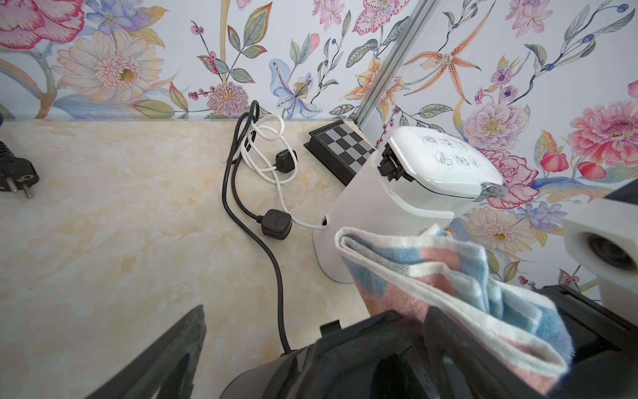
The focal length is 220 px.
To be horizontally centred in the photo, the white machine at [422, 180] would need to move left.
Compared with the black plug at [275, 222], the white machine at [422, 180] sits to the right in the photo.
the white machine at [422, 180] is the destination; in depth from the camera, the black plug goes closer
